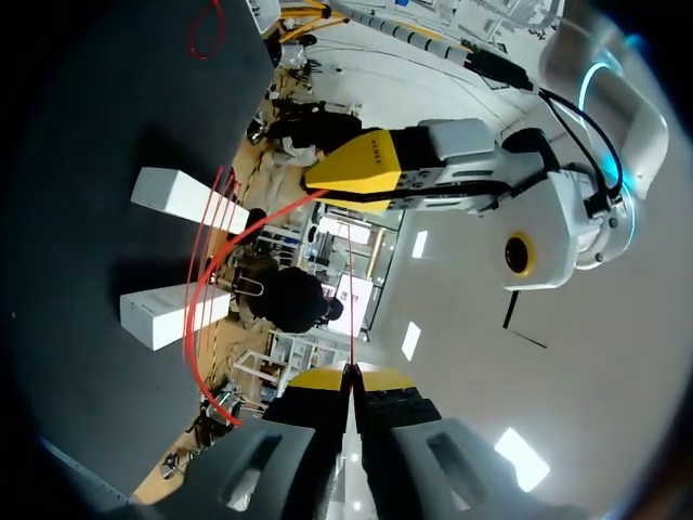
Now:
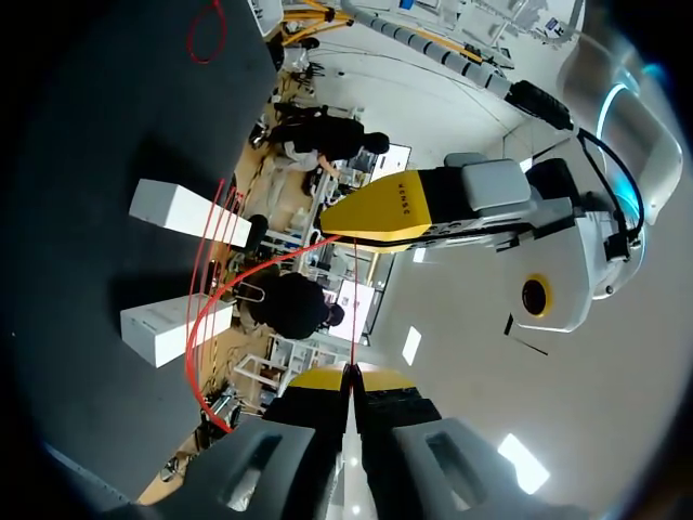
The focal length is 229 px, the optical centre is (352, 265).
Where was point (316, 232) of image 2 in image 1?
[314, 226]
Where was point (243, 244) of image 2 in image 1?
[240, 231]
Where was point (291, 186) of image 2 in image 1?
[290, 182]
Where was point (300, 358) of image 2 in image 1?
[300, 354]
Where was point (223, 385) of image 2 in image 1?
[223, 381]
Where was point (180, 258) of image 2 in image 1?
[179, 246]
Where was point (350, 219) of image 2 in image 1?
[329, 173]
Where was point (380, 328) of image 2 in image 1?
[379, 324]
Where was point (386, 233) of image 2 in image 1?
[360, 181]
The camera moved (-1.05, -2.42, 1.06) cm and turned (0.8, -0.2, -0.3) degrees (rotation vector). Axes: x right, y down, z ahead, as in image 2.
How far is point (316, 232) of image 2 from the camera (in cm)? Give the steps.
Match in image 1: (314, 226)
Lens distortion: small
Corrected for the turn = (314, 226) rotated by (-0.8, 0.2, 0.3) degrees = (315, 229)
Shift in y = 229 - 232 = -3 px, too small to triangulate
Estimated depth ≈ 200.1 cm
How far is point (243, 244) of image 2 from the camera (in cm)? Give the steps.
Match in image 1: (240, 231)
Lens distortion: too large to triangulate
Estimated depth ≈ 49.1 cm
